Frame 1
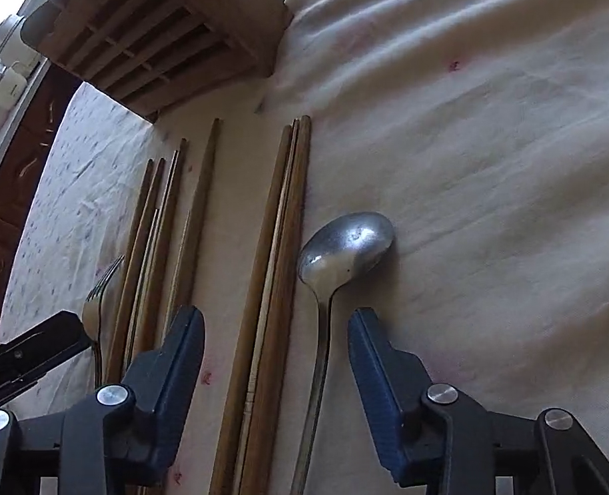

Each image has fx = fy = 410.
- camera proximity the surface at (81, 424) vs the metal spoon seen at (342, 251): the surface at (81, 424)
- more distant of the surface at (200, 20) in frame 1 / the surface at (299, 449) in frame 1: the surface at (200, 20) in frame 1
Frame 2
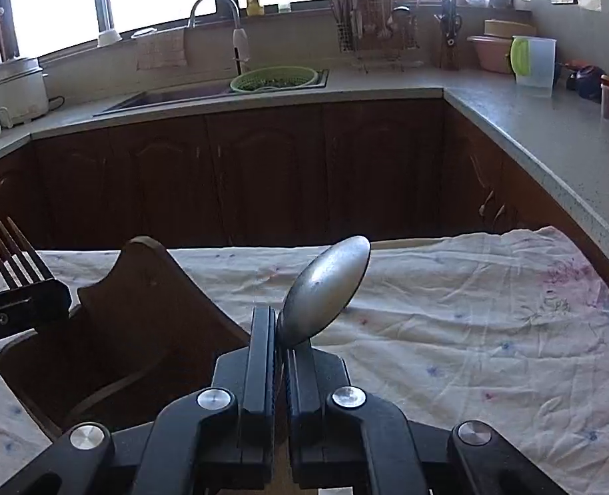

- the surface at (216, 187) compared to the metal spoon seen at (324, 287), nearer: the metal spoon seen at (324, 287)
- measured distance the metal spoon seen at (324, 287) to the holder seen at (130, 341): 12.3 cm
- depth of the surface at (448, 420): 26.5 cm
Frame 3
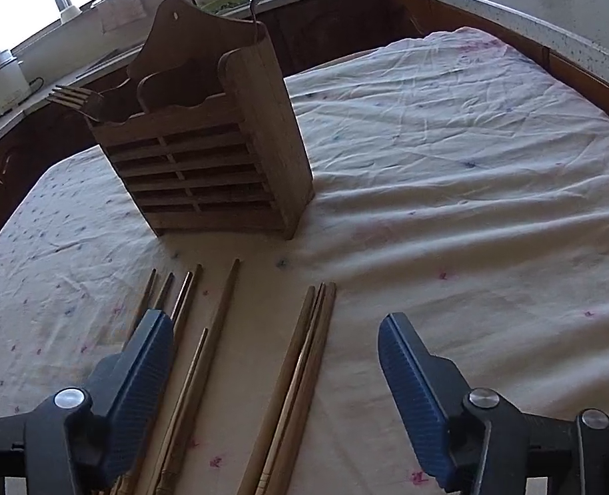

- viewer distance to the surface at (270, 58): 26.2 cm
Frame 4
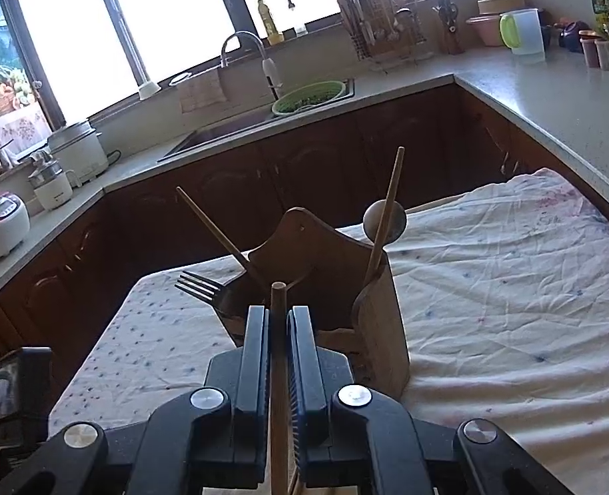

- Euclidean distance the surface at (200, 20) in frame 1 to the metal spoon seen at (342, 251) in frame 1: 14.9 cm
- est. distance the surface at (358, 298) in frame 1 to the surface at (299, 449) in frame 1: 5.4 cm
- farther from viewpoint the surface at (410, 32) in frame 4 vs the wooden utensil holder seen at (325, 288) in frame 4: the surface at (410, 32) in frame 4
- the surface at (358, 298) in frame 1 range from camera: 13.4 cm
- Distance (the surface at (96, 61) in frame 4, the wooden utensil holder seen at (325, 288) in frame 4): 228.8 cm
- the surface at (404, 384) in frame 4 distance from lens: 36.6 cm
